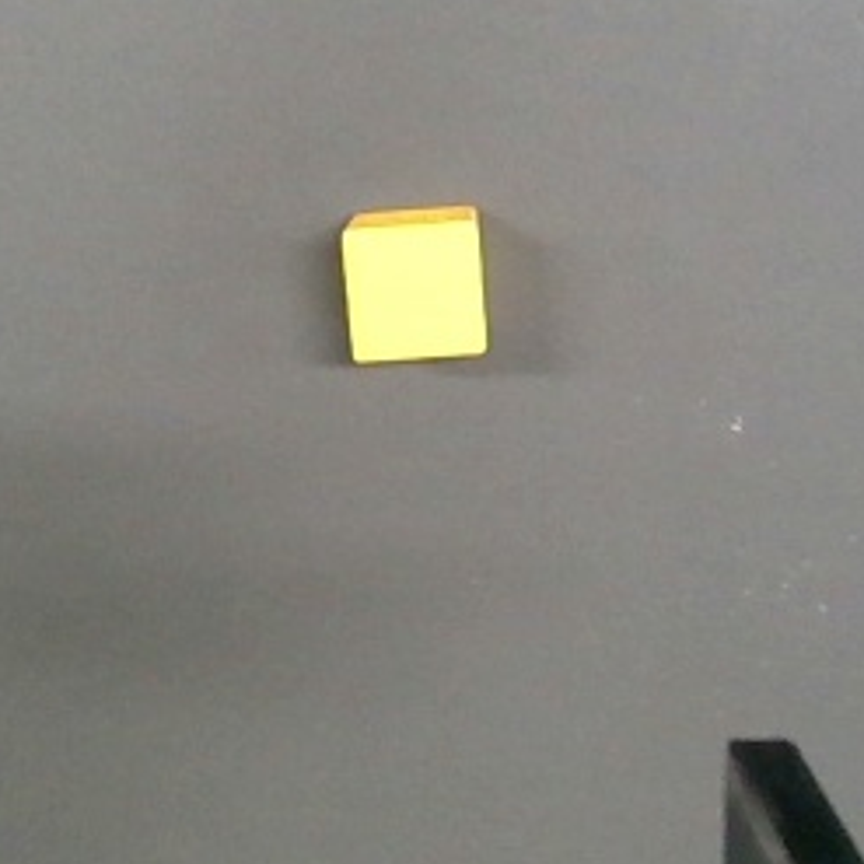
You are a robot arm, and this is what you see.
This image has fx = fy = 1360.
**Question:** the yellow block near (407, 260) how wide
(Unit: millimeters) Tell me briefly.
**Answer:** 49 mm wide.

